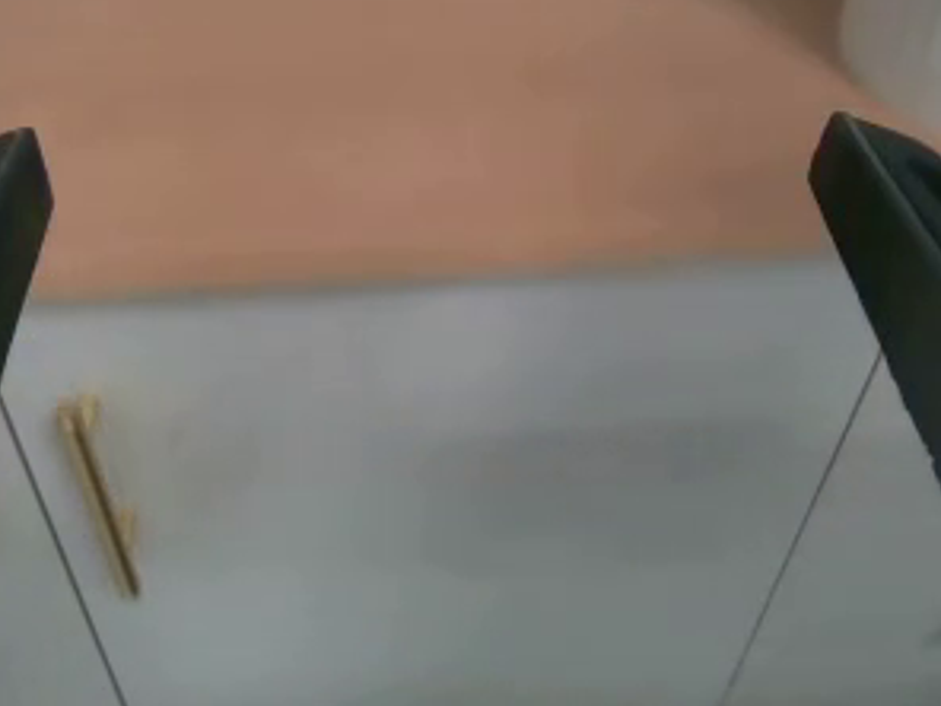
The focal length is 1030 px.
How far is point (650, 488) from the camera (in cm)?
52.1
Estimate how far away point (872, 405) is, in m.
0.490
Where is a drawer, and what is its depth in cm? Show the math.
Position in the image: (465, 481)
Edges: (60, 535), (812, 488)
Apparent span = √((812 − 60)² + (535 − 488)²) = 753 px
Actual span ≈ 38.8 cm
Distance from the camera = focal length × actual span / apparent span = 1030 × 38.8 / 753 = 53.1 cm
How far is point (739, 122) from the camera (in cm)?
43.0
